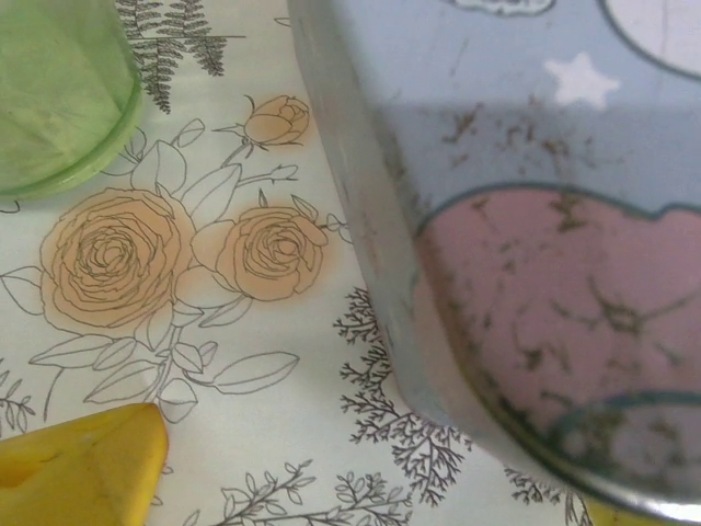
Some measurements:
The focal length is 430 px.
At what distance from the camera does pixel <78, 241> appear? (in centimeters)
Approximately 11 centimeters.
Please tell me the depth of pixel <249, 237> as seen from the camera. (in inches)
Maybe 4 inches.
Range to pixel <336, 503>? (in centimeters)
Maybe 9 centimeters.
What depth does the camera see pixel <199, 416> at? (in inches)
4 inches, roughly.
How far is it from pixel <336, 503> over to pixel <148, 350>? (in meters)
0.06 meters
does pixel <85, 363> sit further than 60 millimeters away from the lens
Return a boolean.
True
